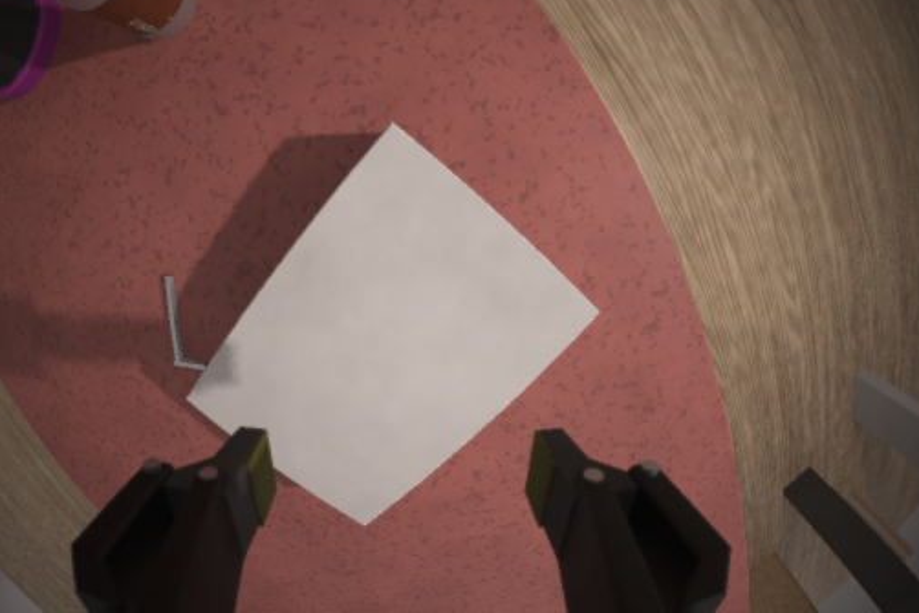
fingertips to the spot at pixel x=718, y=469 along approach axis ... 126 mm
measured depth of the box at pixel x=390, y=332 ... 193 mm
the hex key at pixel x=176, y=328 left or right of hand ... left
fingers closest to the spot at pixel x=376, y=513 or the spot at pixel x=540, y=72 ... the spot at pixel x=376, y=513
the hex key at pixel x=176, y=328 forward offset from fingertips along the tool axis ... 137 mm
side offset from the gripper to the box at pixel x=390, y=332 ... left 5 mm
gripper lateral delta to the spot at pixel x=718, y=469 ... right 260 mm
